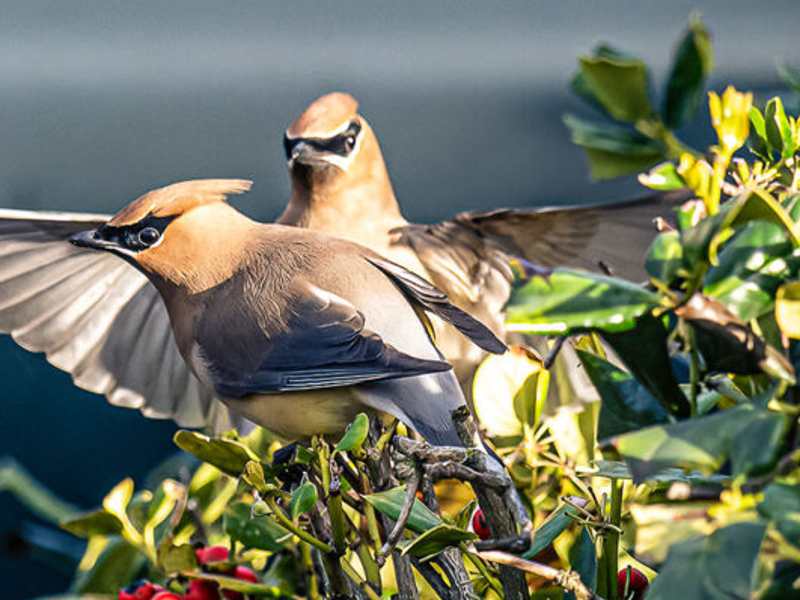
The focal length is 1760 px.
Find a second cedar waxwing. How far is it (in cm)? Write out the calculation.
Position in the image: (290, 314)
Edges: (106, 223), (461, 404)
Size in the image = sqrt((461 - 106)**2 + (404 - 223)**2) = 398 px
Physical size ~ 9.5 cm
Depth = focal length * physical size / size in the image = 1760 * 9.5 / 398 = 42.0 cm
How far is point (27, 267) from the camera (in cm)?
49.6
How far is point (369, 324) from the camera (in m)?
0.410
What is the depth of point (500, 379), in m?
0.395
